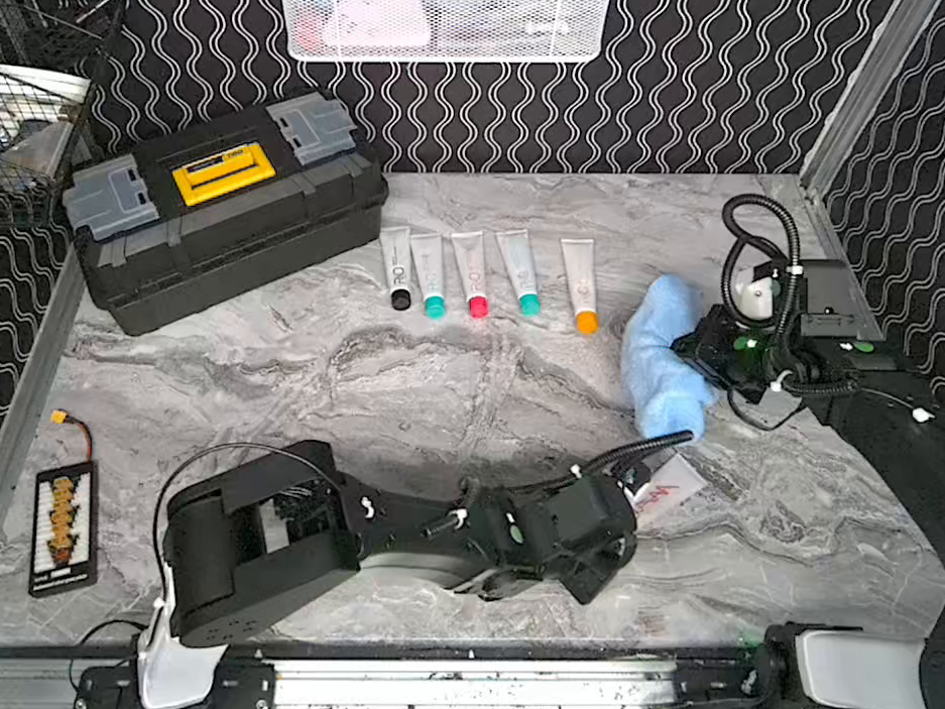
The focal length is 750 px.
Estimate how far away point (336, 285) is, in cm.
109.3
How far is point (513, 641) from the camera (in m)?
0.81
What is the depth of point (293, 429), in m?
0.96
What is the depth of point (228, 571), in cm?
47.8
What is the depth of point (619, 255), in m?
1.13
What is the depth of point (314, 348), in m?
1.04
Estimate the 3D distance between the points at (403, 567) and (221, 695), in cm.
36.4
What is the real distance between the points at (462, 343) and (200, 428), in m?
0.36
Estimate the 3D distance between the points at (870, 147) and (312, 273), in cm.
85.7
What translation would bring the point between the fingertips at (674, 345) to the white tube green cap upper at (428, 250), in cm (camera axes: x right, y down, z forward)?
-28.5, -11.3, 23.9
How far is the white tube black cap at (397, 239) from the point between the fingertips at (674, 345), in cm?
43.6
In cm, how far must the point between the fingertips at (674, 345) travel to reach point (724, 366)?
11.2
